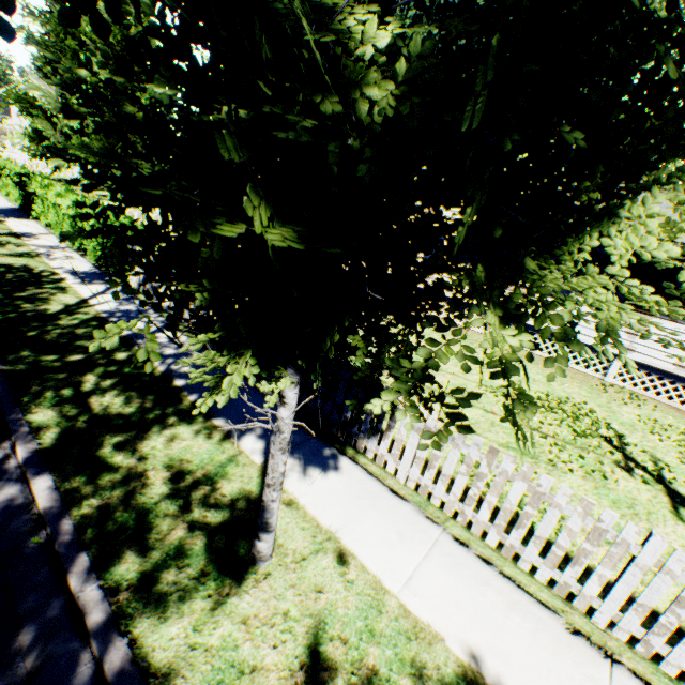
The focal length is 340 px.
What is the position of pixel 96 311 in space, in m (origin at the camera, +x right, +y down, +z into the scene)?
(-5.73, -0.71, 7.99)

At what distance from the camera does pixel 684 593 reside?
3.11 metres

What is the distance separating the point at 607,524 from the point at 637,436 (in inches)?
255

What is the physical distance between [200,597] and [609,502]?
621 cm

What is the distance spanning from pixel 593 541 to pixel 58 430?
638 centimetres

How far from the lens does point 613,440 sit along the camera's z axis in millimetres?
7711

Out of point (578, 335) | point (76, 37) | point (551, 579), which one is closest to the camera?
point (551, 579)

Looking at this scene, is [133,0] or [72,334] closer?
[133,0]

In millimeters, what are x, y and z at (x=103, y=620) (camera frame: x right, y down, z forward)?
(-1902, 2208, 2723)

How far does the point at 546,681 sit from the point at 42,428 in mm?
6096

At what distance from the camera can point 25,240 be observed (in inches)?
485

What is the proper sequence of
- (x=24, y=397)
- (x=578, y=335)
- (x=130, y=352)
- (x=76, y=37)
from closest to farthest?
(x=24, y=397) < (x=130, y=352) < (x=578, y=335) < (x=76, y=37)

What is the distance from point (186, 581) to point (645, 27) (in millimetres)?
4513

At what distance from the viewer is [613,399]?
10.0 m

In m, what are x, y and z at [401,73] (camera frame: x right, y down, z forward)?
(0.21, -0.97, 1.23)

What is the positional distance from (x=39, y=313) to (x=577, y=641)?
10.3 m

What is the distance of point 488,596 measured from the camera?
3584 mm

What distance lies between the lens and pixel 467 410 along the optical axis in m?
7.56

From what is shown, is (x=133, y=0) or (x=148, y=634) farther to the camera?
(x=148, y=634)

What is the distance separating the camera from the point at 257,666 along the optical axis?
8.73ft

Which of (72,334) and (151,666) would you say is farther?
(72,334)

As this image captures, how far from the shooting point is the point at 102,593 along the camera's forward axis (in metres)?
2.89

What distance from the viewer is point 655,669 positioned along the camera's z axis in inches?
130
